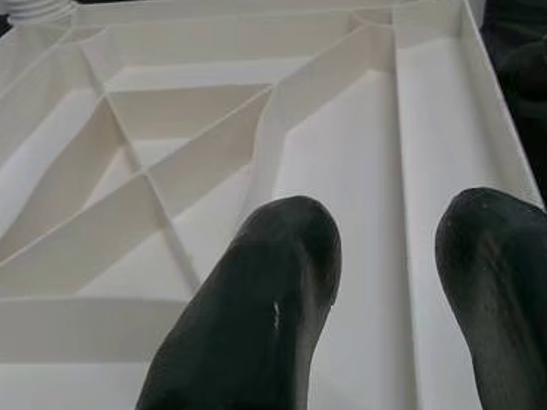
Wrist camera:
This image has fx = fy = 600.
How far is the spot at pixel (369, 97) from me, looking through this camera? Tell me briefly.
Answer:
It's about 32.2 centimetres away.
If I drew a straight line from the spot at pixel (74, 382) to the spot at pixel (24, 303), how long would it be? Tell me briefly.
Answer:
3.5 centimetres or so.
From the camera's point of view, which is nearer: the spot at pixel (24, 303) or the spot at pixel (513, 72)? Tell me briefly.
Answer:
The nearer one is the spot at pixel (24, 303).
